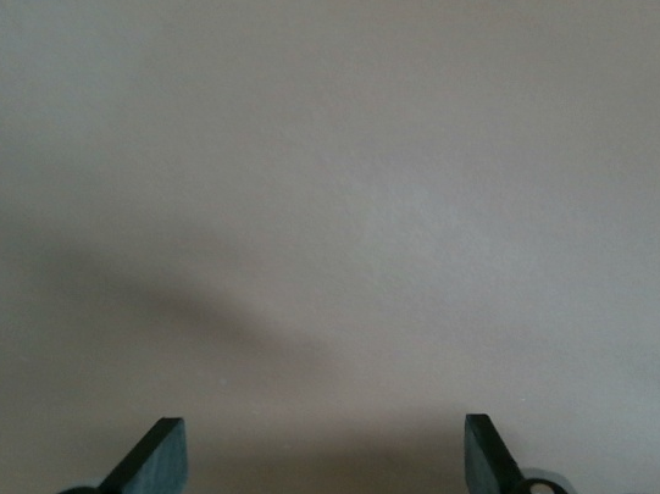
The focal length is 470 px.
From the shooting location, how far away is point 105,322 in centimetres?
30.3

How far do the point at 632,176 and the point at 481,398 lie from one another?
0.658ft

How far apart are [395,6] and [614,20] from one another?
0.163m

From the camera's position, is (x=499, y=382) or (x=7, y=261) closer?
(x=7, y=261)

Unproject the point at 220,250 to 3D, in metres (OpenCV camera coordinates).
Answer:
(-0.070, 0.002, 0.308)

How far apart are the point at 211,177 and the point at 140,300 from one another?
90 millimetres

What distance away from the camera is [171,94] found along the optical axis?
11.72 inches

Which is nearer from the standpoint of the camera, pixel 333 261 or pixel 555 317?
pixel 333 261

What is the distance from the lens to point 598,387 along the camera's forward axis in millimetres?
348

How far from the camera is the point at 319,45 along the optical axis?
0.306m

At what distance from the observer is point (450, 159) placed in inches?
12.67

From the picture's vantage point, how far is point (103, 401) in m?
0.306

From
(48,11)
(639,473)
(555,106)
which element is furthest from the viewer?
(639,473)

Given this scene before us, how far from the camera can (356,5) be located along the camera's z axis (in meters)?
0.307

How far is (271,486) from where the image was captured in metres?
0.323

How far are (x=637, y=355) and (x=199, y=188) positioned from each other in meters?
0.346

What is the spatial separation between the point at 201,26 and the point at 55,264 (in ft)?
0.564

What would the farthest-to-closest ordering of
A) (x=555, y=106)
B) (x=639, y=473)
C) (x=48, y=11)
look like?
(x=639, y=473)
(x=555, y=106)
(x=48, y=11)

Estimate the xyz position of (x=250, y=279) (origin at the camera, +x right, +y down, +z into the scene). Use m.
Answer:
(-0.051, 0.021, 0.312)

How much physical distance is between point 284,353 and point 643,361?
276 millimetres

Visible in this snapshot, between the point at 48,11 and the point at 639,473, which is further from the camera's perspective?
the point at 639,473

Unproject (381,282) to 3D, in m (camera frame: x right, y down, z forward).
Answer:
(0.035, 0.024, 0.322)

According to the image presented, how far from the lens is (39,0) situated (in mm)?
285
